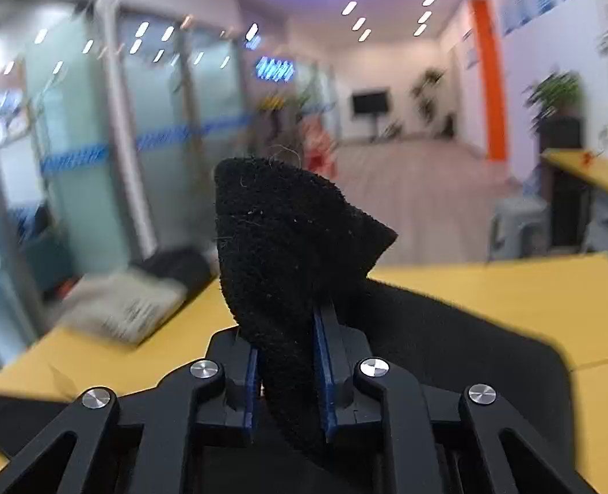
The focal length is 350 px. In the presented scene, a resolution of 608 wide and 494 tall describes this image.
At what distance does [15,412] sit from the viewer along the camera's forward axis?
36.5 centimetres

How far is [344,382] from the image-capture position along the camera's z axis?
0.270ft

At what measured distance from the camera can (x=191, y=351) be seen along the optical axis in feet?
1.76

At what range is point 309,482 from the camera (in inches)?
12.03

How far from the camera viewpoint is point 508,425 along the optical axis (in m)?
0.06

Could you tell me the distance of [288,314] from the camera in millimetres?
109

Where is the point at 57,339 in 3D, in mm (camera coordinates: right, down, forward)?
(-484, 199, 564)

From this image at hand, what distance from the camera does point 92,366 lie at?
503 mm

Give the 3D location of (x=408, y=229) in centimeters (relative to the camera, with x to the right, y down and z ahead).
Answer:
(81.3, -12.3, 266.6)

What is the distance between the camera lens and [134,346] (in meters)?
0.55

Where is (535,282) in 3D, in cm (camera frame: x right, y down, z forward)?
(43.3, 7.8, 55.9)

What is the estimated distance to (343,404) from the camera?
79mm
